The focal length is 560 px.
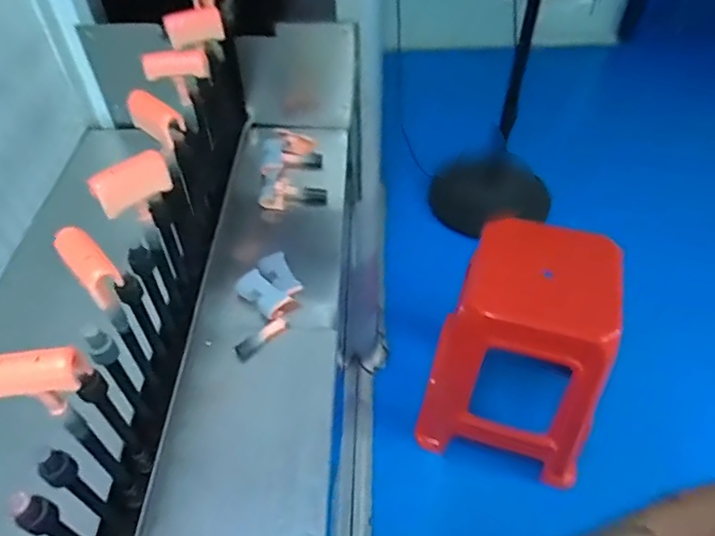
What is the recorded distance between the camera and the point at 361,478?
4.609ft

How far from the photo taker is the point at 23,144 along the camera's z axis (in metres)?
0.873

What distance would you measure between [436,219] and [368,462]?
2.998 ft

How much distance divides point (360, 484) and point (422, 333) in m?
0.541

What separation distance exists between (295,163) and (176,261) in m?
0.334

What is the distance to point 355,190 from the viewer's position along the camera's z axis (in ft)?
3.839

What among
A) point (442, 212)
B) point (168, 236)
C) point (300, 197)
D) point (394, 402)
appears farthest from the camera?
point (442, 212)

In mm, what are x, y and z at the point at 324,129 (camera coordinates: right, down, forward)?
(-63, -264, 1062)

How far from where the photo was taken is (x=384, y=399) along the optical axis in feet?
5.540

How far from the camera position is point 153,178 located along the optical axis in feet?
1.884

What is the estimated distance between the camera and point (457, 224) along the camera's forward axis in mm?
2085

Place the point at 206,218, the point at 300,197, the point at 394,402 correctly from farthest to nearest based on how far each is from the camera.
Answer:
1. the point at 394,402
2. the point at 300,197
3. the point at 206,218

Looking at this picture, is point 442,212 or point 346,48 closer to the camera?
point 346,48

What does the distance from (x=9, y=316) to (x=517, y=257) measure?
98.3cm

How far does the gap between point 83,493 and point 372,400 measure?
45.58 inches

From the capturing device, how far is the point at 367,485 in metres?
1.419

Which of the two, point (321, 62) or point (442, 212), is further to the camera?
point (442, 212)

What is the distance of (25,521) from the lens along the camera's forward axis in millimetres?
417

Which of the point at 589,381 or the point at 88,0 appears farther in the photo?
the point at 589,381

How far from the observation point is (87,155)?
3.475 ft

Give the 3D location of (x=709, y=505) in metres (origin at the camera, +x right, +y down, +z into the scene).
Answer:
(0.254, 0.172, 0.414)

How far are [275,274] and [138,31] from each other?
0.486 m

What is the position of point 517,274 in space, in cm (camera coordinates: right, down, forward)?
(34.5, 1.5, 122.1)
